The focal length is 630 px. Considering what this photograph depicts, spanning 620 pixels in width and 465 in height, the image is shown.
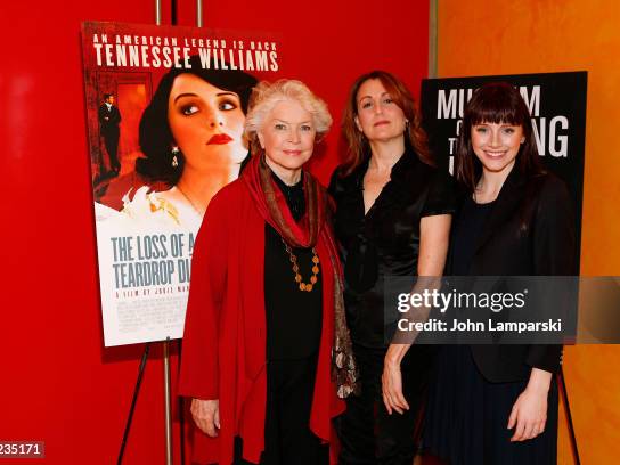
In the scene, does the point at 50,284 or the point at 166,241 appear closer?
the point at 166,241

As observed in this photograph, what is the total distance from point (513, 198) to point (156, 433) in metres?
2.15

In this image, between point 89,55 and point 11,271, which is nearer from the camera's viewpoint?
point 89,55

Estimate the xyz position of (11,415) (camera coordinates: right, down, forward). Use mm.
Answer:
(-1350, 829, 2892)

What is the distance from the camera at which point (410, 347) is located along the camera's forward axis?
2228 mm

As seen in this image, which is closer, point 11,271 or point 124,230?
point 124,230

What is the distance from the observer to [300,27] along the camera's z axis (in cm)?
325

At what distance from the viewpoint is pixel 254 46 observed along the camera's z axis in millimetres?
2520

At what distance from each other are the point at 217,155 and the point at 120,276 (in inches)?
23.1

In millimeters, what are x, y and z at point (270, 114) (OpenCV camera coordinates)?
(-134, -403, 2163)

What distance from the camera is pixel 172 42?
2.38 meters

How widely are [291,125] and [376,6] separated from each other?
1.56 meters

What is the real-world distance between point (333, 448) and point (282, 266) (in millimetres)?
1499

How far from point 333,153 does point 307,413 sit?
5.25ft

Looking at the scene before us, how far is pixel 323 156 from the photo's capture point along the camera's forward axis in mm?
3359

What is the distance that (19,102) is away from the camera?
278 cm

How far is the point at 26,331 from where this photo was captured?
2879mm

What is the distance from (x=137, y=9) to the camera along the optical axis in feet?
9.62

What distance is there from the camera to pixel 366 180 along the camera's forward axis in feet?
7.73

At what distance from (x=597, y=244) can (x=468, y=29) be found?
53.8 inches

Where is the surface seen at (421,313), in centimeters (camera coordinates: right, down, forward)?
(38, 28, 218)
